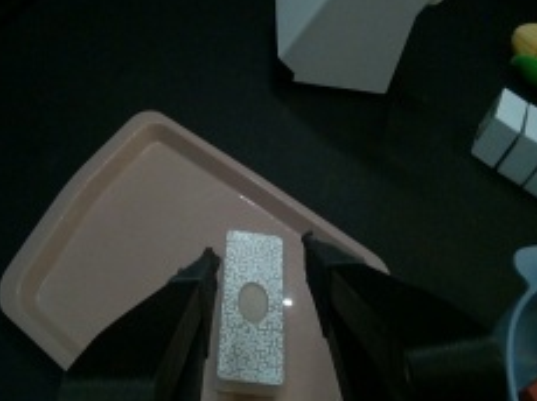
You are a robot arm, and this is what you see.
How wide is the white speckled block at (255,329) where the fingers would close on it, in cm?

~3.6 cm

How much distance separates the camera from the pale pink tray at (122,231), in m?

~0.248 m

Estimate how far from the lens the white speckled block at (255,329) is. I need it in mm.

~205 mm

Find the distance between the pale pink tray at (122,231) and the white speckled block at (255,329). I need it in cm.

~10.7 cm

